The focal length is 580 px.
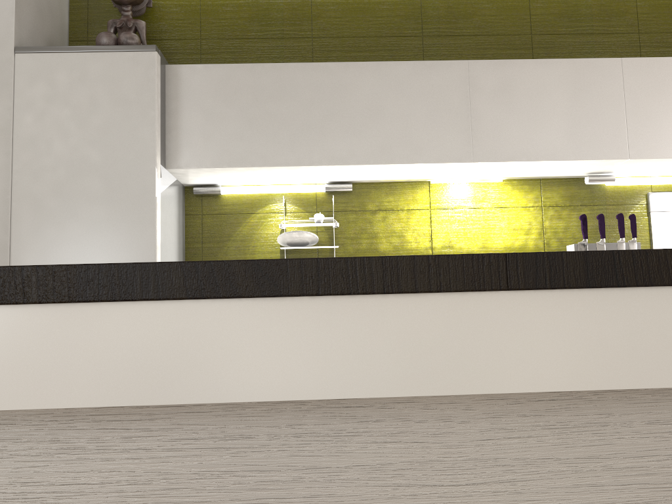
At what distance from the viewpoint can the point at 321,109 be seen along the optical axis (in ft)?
7.75

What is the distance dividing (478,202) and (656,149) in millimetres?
745

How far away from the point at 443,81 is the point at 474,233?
0.71 m

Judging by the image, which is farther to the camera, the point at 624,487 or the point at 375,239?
the point at 375,239

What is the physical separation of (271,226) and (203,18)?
3.39 feet

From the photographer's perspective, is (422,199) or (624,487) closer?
(624,487)

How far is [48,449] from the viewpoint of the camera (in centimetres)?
98

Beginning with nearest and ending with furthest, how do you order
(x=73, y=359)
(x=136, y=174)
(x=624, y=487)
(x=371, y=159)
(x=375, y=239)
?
(x=73, y=359)
(x=624, y=487)
(x=136, y=174)
(x=371, y=159)
(x=375, y=239)

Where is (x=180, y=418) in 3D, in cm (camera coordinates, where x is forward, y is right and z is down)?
(99, -26, 28)

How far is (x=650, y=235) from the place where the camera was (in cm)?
269

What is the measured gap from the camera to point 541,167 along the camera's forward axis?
248 cm

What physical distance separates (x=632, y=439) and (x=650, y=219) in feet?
6.51

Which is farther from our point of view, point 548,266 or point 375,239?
point 375,239

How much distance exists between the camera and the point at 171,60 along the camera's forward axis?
8.88ft

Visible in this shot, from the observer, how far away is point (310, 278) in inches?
31.9

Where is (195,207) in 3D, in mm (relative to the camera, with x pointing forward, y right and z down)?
(2644, -637, -201)

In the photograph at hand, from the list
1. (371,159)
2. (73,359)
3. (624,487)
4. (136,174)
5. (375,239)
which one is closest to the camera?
(73,359)

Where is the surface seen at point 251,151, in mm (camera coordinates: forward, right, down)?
(2336, -341, -402)

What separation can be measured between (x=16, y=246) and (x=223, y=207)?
0.85 meters

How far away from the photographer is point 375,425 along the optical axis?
1.00 meters

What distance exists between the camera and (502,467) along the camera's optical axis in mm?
998

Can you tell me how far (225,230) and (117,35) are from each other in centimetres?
105

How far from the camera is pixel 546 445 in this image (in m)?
1.00
